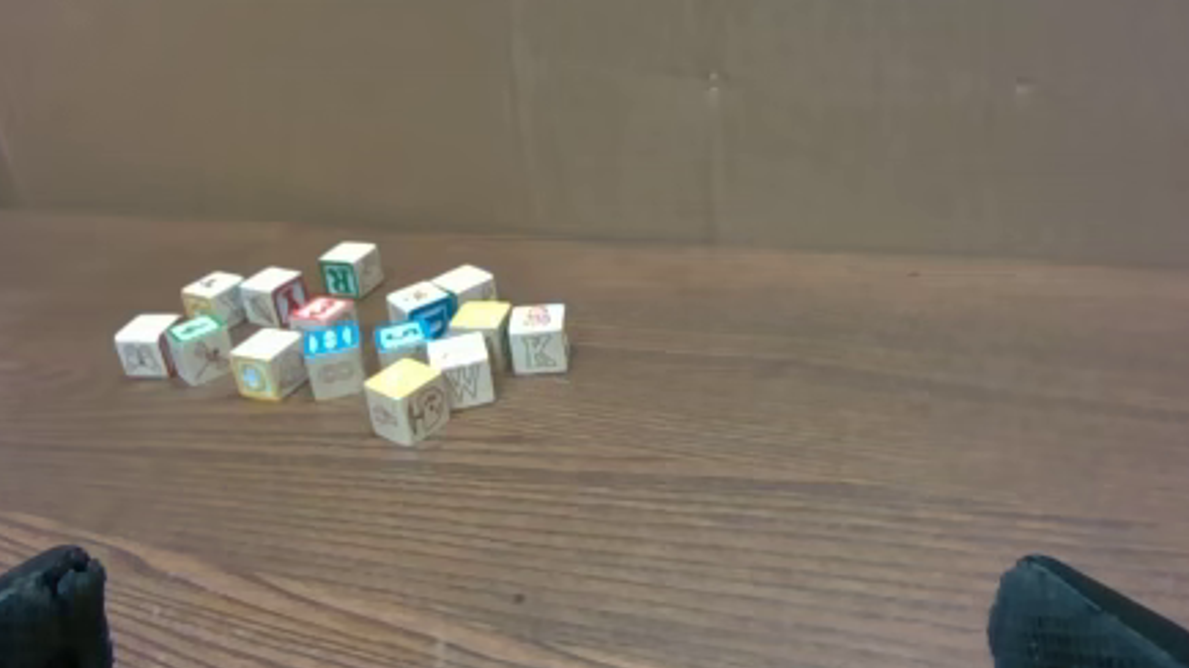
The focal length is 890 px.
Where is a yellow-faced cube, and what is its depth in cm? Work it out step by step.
Position in the image: (269, 357)
Endpoints: (234, 364), (305, 364)
Span in pixels = 305 - 234 = 71 px
True span ≈ 4.0 cm
Distance = focal length · true span / span in pixels = 890 · 4.0 / 71 = 50.1 cm
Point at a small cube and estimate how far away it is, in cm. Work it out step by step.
Position in the image: (404, 390)
Endpoints: (373, 423), (444, 380)
Span in pixels = √((444 - 373)² + (423 - 380)²) = 83 px
True span ≈ 4.2 cm
Distance = focal length · true span / span in pixels = 890 · 4.2 / 83 = 45.0 cm
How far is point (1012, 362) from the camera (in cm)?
46.9
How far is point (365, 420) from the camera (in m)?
0.484
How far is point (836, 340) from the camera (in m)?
0.509
